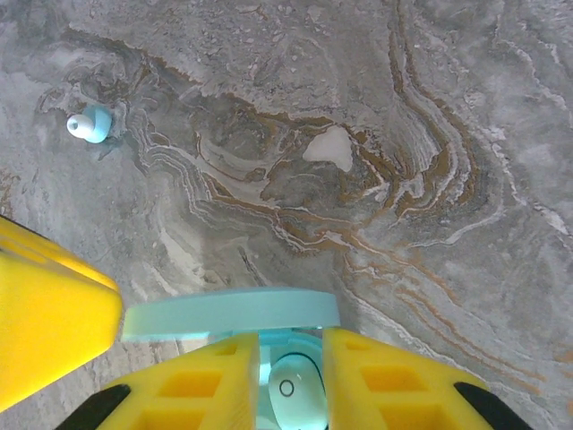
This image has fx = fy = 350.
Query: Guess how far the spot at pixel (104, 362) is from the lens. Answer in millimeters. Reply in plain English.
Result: From the lens, the spot at pixel (104, 362) is about 149 millimeters away.
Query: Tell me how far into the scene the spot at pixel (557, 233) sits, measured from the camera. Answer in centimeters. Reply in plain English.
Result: The spot at pixel (557, 233) appears at a camera distance of 10.1 centimeters.
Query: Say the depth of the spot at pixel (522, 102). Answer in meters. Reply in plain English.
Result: In camera coordinates, the spot at pixel (522, 102) has a depth of 0.116 meters.
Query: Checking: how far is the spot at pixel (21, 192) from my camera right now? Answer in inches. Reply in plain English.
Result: The depth of the spot at pixel (21, 192) is 8.5 inches.
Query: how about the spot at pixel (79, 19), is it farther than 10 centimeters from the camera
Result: Yes
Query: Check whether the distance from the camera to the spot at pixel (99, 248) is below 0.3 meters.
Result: Yes
